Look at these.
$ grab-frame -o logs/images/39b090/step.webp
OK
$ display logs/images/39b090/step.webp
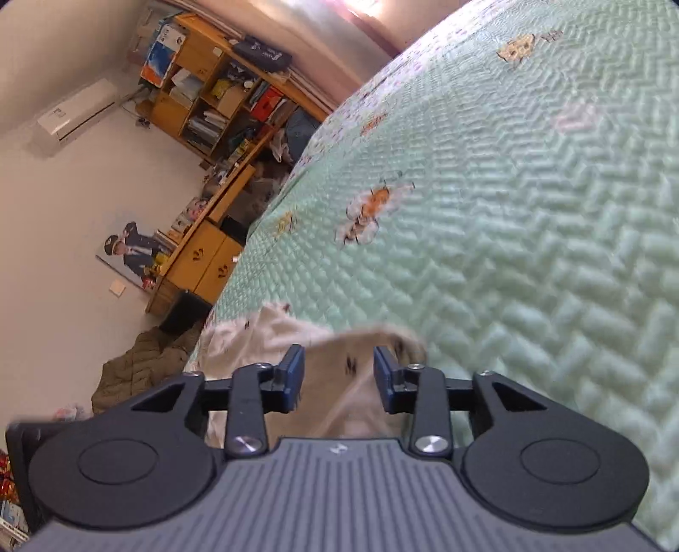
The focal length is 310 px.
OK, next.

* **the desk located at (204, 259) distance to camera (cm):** 151
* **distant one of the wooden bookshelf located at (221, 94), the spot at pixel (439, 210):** wooden bookshelf located at (221, 94)
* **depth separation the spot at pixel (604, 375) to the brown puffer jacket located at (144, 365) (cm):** 114
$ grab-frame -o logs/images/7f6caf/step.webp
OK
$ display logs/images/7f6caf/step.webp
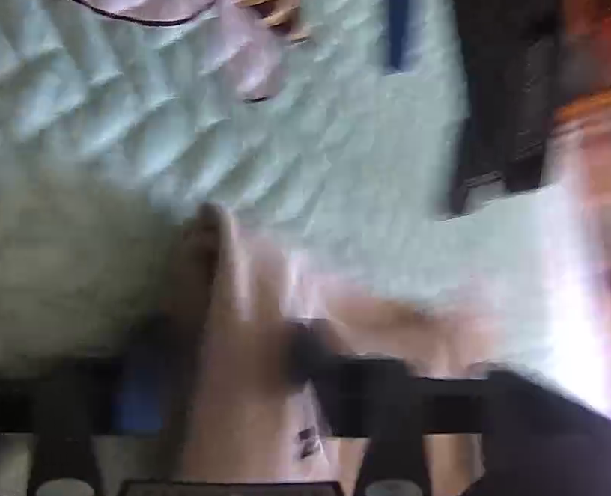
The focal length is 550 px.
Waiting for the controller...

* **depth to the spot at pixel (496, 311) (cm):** 41
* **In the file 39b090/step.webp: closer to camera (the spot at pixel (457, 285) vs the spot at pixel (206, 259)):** spot at pixel (457, 285)
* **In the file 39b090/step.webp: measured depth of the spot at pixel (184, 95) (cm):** 199
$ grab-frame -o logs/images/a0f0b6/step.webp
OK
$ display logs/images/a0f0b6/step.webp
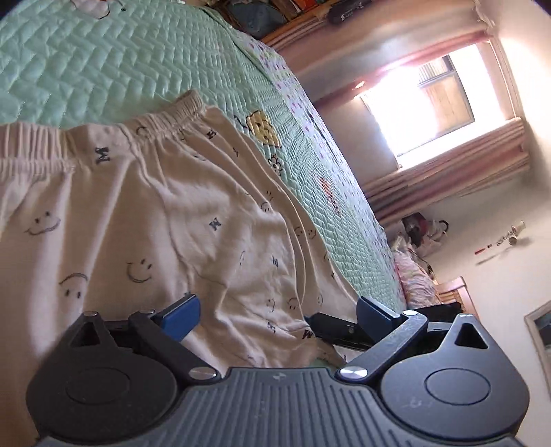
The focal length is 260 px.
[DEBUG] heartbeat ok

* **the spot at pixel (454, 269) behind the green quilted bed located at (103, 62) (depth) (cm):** 192
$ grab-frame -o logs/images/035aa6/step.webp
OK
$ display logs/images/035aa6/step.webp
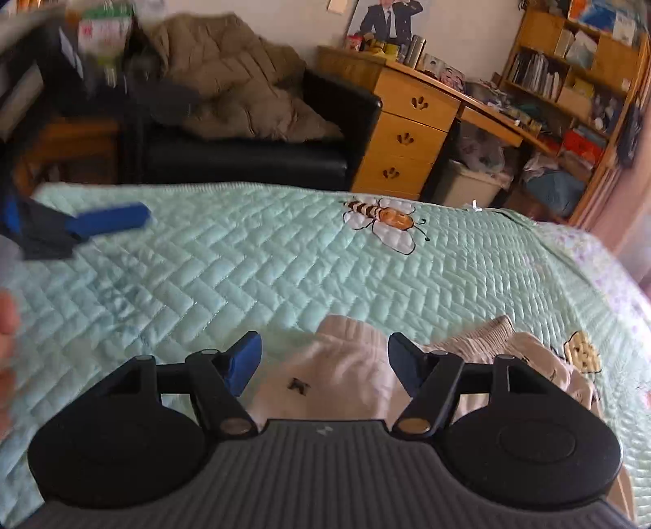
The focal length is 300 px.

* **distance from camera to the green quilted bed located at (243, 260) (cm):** 26
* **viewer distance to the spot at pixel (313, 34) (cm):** 111
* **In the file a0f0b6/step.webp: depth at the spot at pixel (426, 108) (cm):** 220
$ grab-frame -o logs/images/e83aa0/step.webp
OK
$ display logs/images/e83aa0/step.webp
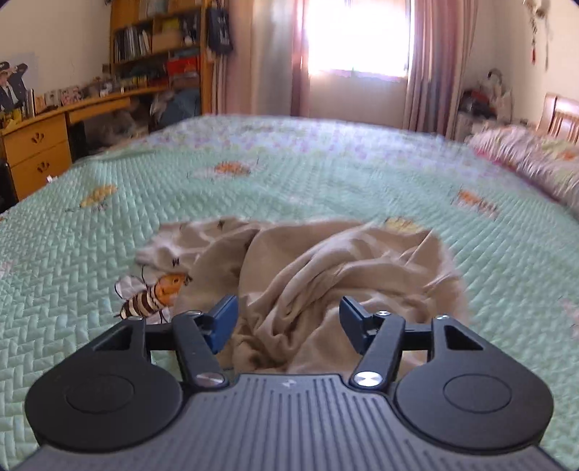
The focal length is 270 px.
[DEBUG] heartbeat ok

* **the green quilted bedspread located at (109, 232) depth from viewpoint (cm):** 35
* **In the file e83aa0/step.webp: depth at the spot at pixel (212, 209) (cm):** 42
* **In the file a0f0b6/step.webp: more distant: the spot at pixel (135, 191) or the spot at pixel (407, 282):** spot at pixel (407, 282)
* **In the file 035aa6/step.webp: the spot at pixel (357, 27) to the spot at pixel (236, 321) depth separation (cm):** 92
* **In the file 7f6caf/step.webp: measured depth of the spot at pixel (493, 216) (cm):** 48
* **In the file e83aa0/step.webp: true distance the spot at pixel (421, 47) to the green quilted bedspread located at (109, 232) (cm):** 241
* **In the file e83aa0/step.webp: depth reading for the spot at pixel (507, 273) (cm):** 30
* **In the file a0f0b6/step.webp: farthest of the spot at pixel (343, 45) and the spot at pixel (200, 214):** spot at pixel (343, 45)
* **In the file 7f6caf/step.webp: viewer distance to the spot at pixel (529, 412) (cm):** 8
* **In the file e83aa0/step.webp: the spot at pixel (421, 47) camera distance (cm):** 161
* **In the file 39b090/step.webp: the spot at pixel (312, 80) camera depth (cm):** 202
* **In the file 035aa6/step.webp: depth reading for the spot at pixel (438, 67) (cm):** 143
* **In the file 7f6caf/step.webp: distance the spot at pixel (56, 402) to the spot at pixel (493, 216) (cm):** 45
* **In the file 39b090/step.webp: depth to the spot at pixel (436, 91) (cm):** 46
